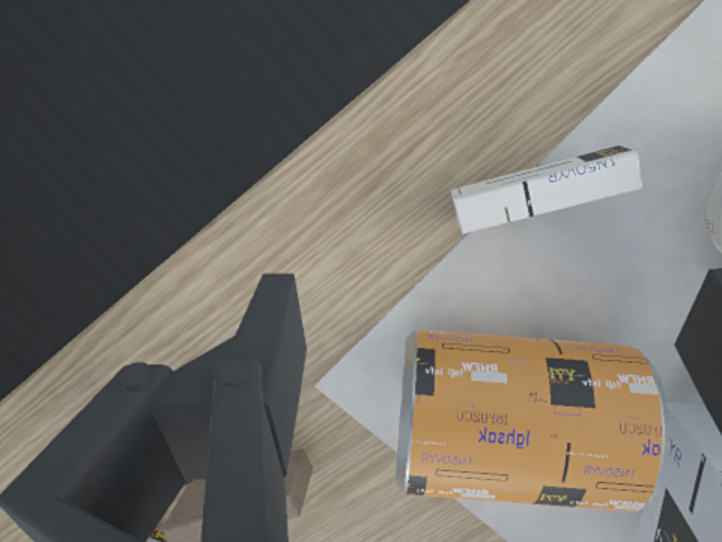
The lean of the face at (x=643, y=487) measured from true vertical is 82 deg.
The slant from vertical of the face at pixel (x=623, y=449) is 72 deg.
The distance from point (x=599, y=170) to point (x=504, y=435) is 4.6 in.
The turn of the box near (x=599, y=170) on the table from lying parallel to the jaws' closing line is 15 deg.
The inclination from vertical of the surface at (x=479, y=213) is 90 deg.
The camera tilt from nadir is 20 deg.
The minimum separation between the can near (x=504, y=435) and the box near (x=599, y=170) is 1.8 in.
